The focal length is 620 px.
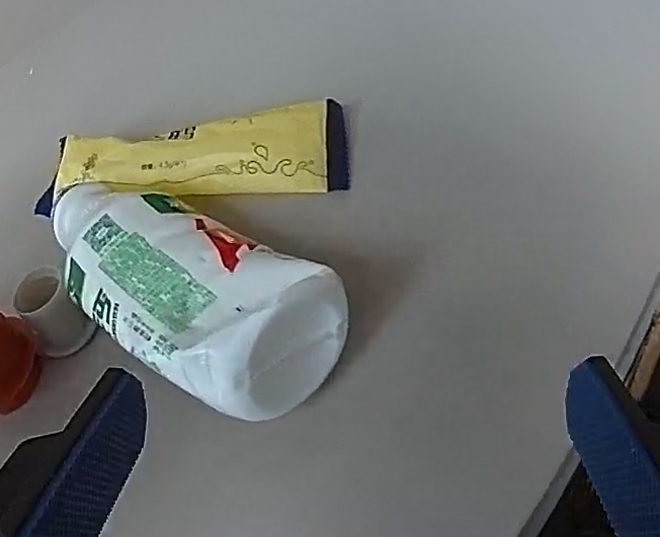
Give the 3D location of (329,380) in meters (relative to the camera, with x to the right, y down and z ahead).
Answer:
(0.000, 0.036, 0.199)

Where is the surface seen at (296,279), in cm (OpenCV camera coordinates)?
(-1.0, 0.3, 18.3)

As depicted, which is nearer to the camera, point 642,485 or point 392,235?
point 642,485

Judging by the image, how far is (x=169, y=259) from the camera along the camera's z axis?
0.194 meters

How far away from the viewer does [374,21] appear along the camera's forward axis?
0.328 meters

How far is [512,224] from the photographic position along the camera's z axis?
0.219 m

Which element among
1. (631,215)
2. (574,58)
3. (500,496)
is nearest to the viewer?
(500,496)

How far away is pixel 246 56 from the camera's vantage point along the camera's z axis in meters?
0.340

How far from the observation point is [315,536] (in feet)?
0.553

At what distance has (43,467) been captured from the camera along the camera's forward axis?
0.086m

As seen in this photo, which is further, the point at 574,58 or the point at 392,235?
the point at 574,58

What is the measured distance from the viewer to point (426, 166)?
24.8 centimetres

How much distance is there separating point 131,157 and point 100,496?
19.4 centimetres

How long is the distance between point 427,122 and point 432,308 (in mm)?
97

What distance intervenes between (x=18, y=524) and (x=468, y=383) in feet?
0.463

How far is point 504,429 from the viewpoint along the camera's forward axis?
174 millimetres

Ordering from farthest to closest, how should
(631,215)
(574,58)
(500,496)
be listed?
(574,58)
(631,215)
(500,496)

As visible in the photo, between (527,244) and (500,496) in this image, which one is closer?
(500,496)

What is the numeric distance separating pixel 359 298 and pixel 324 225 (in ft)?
0.127

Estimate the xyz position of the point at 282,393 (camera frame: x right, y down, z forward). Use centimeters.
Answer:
(-1.4, 3.7, 18.0)

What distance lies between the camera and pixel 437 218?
0.230 metres

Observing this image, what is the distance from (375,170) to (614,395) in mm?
171

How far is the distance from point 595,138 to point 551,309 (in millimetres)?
85
